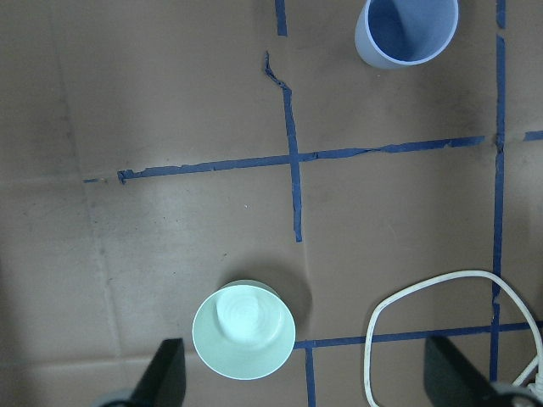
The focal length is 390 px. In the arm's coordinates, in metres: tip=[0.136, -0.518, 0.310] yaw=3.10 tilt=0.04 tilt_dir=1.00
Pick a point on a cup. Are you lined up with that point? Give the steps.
Cup: pixel (400, 33)
Where the gripper would land: (289, 218)
Gap right in the image ≈ 0.122 m
Gap up in the image ≈ 0.204 m
Image right, in the arm's axes = (cos(yaw), sin(yaw)) = (cos(3.10), sin(3.10)) = (-0.999, 0.042)
Image up, in the arm's axes = (-sin(yaw), cos(yaw)) = (-0.042, -0.999)
Move = gap right * image right + gap up * image up = 0.122 * (-0.999, 0.042) + 0.204 * (-0.042, -0.999) = (-0.130, -0.199) m
New position = tip + move = (0.136, -0.518) + (-0.130, -0.199) = (0.006, -0.717) m
Distance to move = sqrt((-0.130)^2 + (-0.199)^2) = 0.238 m
Lined up (within 0.02 m)? 0.238 >= 0.02, so no
